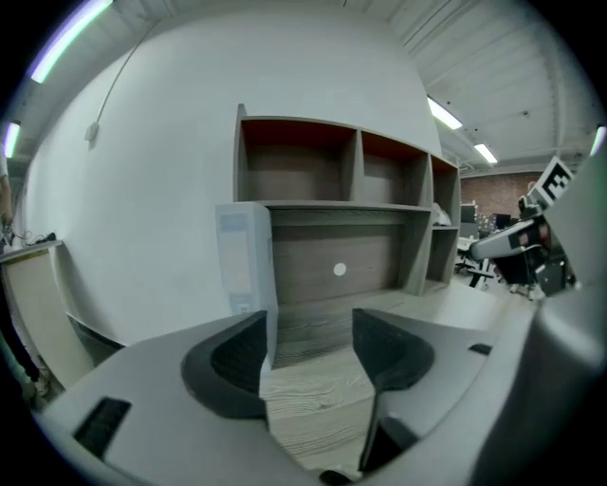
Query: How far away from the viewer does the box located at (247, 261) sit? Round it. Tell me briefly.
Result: That's 0.19 m.
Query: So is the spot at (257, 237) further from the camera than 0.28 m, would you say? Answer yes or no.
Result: no
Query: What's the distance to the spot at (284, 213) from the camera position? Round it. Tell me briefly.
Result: It's 0.43 m away.
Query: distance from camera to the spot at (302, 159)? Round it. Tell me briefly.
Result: The spot at (302, 159) sits about 0.43 m away.
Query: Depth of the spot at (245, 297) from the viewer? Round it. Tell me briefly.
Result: 0.20 m from the camera.
